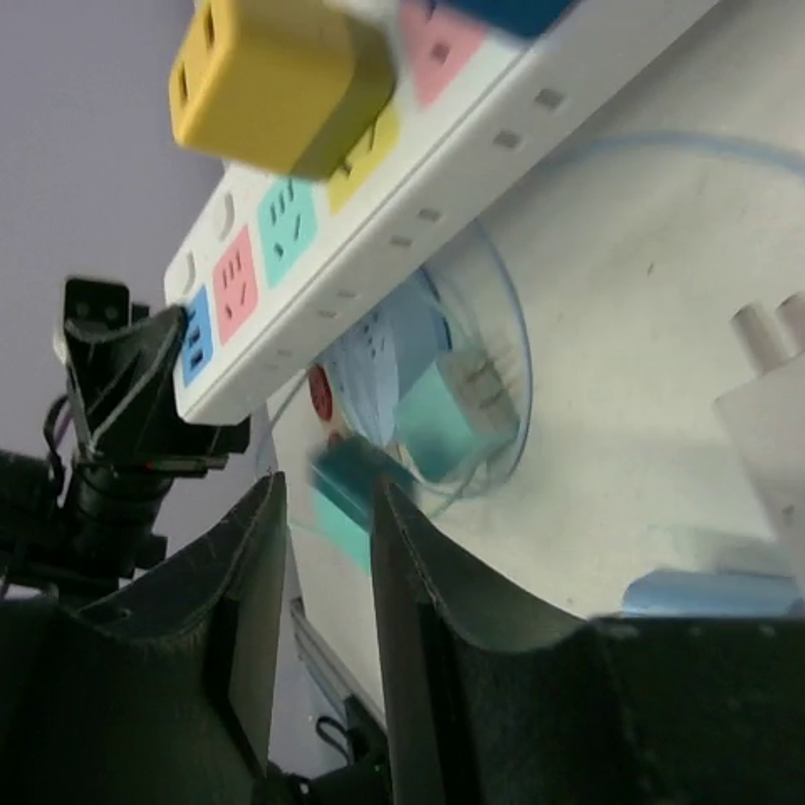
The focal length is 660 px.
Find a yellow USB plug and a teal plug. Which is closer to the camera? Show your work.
Yellow USB plug: pixel (279, 83), depth ≈ 15.7 cm
Teal plug: pixel (458, 418), depth ≈ 25.7 cm
Comparison: 15.7 < 25.7
Closer: yellow USB plug
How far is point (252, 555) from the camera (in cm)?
9.7
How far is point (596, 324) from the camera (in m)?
0.21
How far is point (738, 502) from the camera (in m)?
0.17
